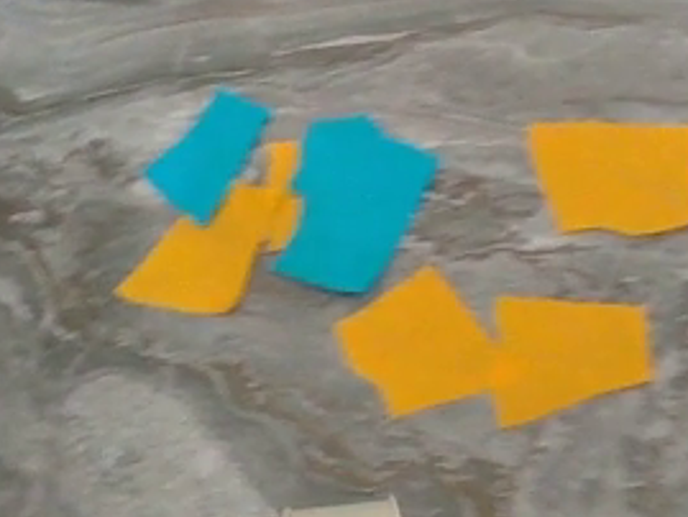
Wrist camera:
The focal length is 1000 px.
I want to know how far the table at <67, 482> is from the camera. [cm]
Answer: Around 34.4cm.
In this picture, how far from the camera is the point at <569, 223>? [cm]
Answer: The point at <569, 223> sits about 37.0cm away.
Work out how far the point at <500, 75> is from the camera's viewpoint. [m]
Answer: I'd say 0.433m.
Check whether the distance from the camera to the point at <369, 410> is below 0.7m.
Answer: Yes.
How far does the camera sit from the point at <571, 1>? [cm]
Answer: I'd say 45.6cm.
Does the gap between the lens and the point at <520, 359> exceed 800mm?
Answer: No.
